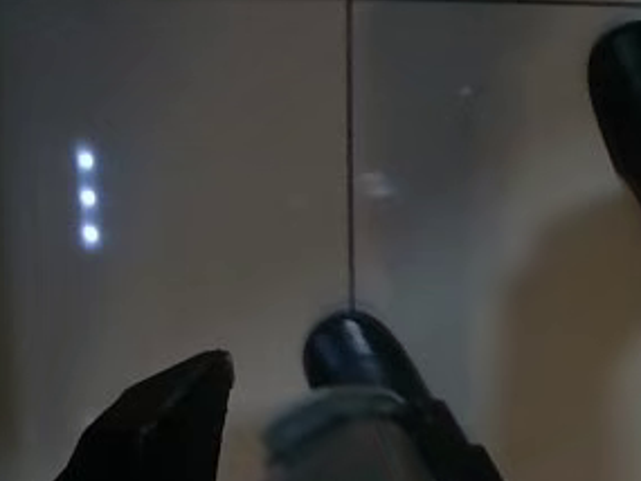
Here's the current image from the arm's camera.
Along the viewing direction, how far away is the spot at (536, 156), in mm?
~608 millimetres.
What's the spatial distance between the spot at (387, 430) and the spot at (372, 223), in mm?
~332 millimetres.
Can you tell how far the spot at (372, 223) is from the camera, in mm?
~611 millimetres.
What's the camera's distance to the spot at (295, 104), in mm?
~596 millimetres.
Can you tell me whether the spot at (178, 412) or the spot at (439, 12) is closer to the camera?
The spot at (178, 412).
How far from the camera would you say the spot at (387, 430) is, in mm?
~287 millimetres.
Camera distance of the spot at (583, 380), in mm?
~634 millimetres.
